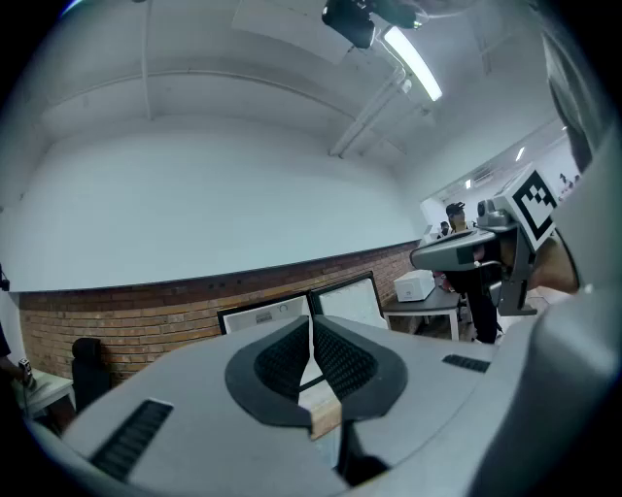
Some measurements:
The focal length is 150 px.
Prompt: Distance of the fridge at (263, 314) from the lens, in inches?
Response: 29.4

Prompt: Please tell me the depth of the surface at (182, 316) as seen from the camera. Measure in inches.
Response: 27.0

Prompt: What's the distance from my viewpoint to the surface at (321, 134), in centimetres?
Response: 179.7

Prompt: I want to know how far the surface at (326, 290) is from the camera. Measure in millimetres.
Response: 680

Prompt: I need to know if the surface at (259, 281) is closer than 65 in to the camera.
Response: Yes

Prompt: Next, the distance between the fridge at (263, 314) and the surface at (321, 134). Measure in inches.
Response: 89.3

